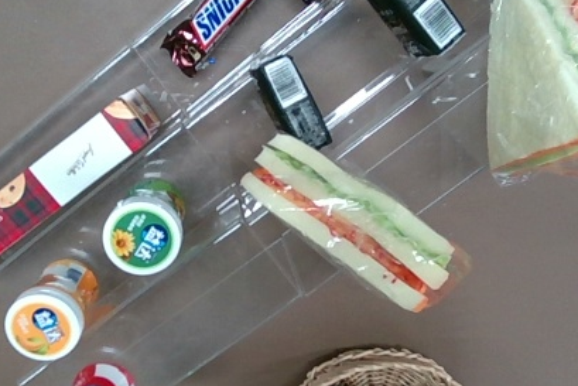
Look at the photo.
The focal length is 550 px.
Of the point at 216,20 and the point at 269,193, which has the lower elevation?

point at 216,20

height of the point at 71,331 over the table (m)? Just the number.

0.167

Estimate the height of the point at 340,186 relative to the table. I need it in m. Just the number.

0.194

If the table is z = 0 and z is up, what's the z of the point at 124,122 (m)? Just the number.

0.105

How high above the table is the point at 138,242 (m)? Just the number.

0.168

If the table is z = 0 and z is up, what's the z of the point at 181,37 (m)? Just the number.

0.043

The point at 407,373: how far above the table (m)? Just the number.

0.036

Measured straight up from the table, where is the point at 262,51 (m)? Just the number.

0.000

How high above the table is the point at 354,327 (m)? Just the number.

0.000

